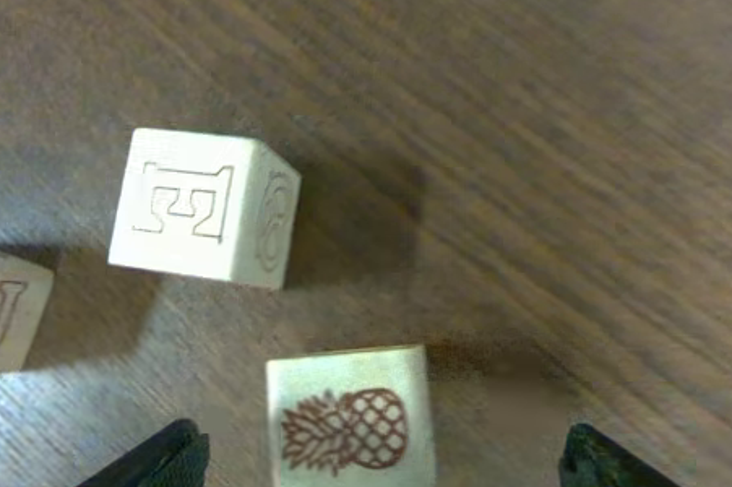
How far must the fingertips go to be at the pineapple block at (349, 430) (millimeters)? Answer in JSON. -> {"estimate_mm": 7}
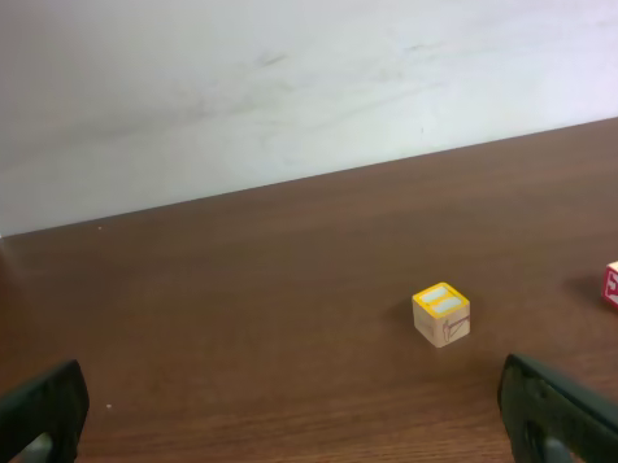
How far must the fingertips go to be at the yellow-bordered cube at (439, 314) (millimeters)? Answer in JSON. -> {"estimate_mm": 224}
